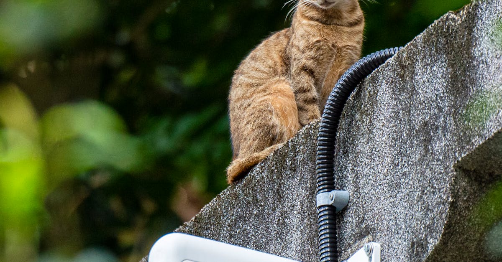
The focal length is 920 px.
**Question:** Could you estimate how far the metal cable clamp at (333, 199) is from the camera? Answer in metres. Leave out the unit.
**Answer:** 1.70

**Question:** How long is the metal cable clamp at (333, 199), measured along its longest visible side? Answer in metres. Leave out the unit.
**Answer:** 0.06

